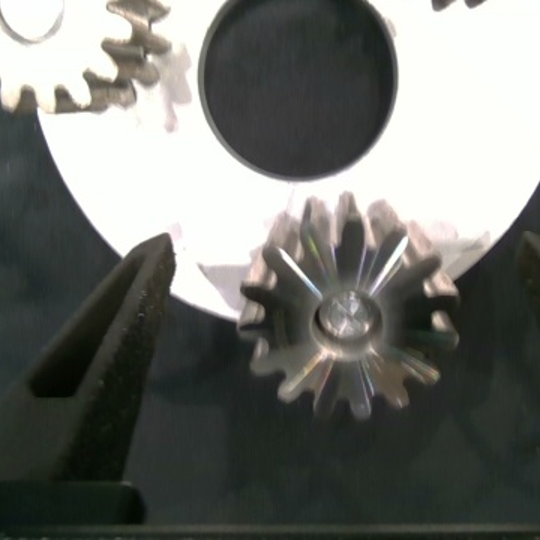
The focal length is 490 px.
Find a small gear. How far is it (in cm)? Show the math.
Pixel: (345, 317)
Edge pixels: (255, 260), (436, 355)
Apparent size = √((436 − 255)² + (355 − 260)²) = 204 px
Physical size ≈ 4.8 cm
Distance from the camera = focal length × physical size ÷ apparent size = 490 × 4.8 ÷ 204 = 11.5 cm
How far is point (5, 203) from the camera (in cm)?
14.5
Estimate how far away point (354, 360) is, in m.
0.113
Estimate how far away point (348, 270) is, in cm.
10.9
